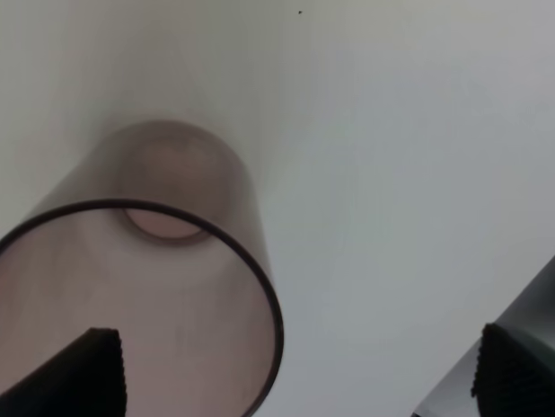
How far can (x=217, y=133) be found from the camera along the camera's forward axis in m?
0.208

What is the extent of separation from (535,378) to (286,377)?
0.587ft

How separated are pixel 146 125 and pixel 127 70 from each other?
2.0 cm

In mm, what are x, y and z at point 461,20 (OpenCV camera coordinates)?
(66, -68, 198)

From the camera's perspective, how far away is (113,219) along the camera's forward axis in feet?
0.706

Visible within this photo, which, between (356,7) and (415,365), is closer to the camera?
(356,7)

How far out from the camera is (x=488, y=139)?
0.219 metres

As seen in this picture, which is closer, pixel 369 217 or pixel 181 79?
pixel 181 79

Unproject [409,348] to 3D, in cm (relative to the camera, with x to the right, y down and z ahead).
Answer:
(6.3, 6.7, 26.0)

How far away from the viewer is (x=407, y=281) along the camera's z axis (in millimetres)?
244

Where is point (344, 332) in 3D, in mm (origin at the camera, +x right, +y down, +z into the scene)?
(31, 57, 253)

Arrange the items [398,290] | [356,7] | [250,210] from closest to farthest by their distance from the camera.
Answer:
[356,7] < [250,210] < [398,290]

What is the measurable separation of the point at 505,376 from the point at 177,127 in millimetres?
143

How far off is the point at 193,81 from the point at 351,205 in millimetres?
80

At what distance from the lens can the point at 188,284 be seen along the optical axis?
21.8 cm

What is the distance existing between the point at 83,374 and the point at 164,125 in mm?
120

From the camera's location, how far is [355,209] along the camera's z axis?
22.7cm

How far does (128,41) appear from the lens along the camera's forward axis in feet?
0.629

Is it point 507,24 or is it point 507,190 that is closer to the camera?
point 507,24

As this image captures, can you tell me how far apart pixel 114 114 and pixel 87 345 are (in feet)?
0.370

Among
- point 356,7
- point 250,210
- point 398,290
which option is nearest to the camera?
point 356,7

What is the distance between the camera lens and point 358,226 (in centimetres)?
23.0

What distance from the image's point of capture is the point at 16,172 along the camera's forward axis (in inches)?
8.19
